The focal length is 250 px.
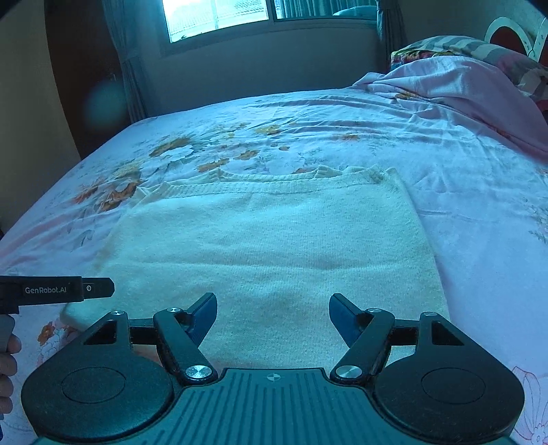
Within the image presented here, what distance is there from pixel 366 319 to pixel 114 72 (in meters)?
2.400

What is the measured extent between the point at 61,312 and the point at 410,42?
213.5 centimetres

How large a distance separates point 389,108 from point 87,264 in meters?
0.785

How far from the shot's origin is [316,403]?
0.046m

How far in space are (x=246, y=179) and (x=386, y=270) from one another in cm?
25.1

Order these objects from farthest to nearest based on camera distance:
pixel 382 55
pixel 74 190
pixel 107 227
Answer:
pixel 382 55, pixel 74 190, pixel 107 227

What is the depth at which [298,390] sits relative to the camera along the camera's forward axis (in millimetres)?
51

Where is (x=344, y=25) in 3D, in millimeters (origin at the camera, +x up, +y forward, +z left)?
(1491, 1295, -501)

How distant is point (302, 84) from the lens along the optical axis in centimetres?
157.1

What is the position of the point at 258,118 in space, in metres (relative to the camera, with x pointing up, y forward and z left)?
(0.334, 0.675, 0.044)

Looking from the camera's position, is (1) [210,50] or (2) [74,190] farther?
(1) [210,50]

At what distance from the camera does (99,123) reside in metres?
1.778

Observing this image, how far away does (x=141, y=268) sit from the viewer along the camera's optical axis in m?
0.242

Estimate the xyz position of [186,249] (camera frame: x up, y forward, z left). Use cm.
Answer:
(-1.4, 25.9, 9.2)

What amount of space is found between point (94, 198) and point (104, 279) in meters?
0.382

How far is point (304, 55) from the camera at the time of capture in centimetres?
145.5

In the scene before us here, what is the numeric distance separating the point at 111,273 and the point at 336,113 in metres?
0.654

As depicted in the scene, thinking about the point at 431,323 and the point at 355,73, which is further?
the point at 355,73

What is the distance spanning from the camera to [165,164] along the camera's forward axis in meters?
0.504

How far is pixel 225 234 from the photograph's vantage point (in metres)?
0.274

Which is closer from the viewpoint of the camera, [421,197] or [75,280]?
[75,280]

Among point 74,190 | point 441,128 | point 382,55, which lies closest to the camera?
point 441,128

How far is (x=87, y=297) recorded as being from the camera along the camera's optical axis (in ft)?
0.544
